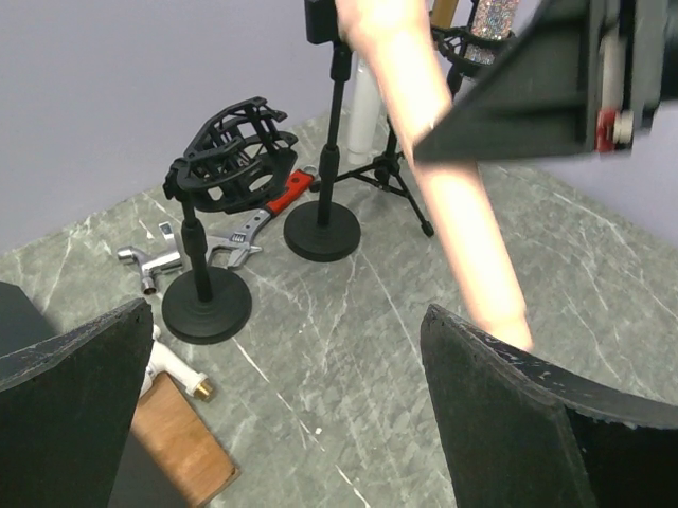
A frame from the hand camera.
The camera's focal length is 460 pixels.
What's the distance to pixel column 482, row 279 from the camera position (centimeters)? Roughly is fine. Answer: 25 centimeters from the camera.
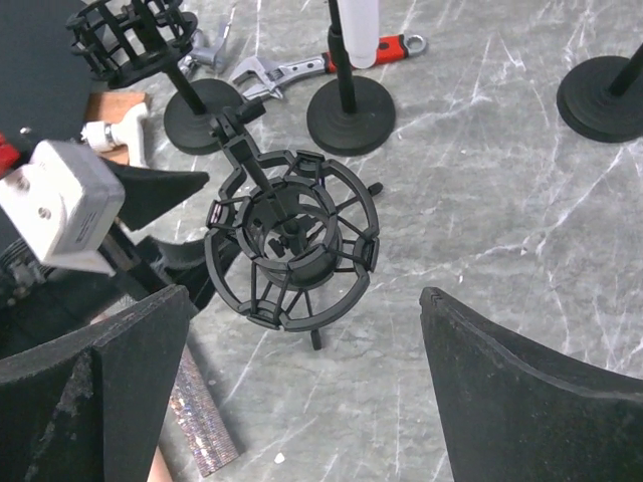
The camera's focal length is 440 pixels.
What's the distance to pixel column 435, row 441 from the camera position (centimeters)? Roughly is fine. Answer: 42 centimeters from the camera.
